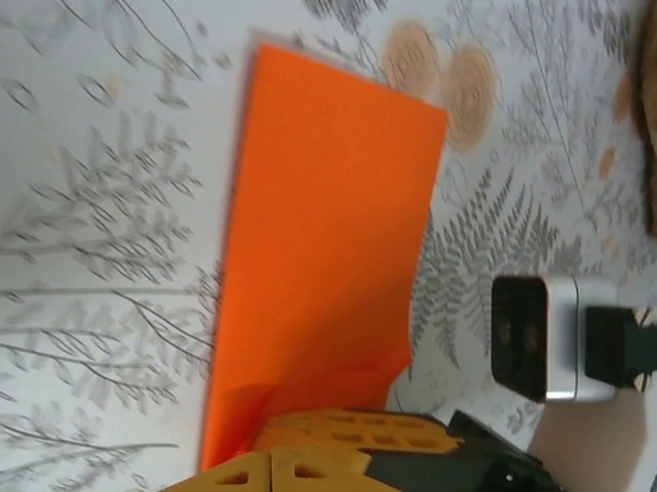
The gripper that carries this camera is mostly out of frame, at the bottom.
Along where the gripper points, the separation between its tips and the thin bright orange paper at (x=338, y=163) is 0.091m.
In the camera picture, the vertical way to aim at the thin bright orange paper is up.
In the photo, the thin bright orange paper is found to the right of the gripper.
